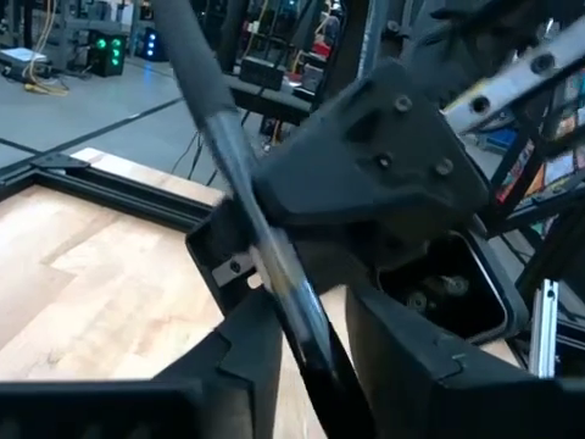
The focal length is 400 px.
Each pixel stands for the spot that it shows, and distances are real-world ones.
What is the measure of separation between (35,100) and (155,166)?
1397 mm

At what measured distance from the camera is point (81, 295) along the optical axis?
0.40 m

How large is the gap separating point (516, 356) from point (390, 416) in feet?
1.91

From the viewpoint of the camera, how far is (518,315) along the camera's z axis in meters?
0.14

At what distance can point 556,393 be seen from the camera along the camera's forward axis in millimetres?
37

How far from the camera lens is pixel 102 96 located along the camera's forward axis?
3874mm

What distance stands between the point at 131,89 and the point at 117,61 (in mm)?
517

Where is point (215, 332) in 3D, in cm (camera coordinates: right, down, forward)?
(-1.5, 2.1, 7.4)

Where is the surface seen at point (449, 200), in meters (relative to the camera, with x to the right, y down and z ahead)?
(0.050, -0.006, 0.128)

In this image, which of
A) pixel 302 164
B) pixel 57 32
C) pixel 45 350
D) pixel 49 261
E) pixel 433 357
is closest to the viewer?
pixel 433 357

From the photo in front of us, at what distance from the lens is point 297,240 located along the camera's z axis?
0.375 feet

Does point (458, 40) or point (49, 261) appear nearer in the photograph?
point (458, 40)

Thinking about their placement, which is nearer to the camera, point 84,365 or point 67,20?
point 84,365

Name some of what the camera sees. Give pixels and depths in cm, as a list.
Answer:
- dark pen [248,183]: 9.4 cm

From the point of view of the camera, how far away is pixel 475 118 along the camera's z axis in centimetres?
13.3

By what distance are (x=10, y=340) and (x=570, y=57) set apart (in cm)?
41.7

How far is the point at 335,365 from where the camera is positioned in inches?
3.45

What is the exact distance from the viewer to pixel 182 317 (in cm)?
41.8
